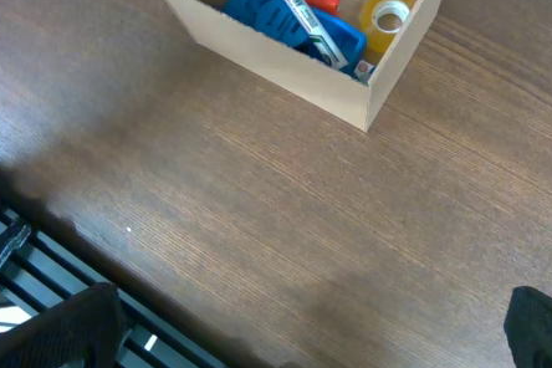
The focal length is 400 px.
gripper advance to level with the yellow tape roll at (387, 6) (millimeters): 326
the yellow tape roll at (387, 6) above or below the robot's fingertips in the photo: above
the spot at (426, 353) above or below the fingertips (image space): below
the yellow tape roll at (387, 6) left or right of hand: right
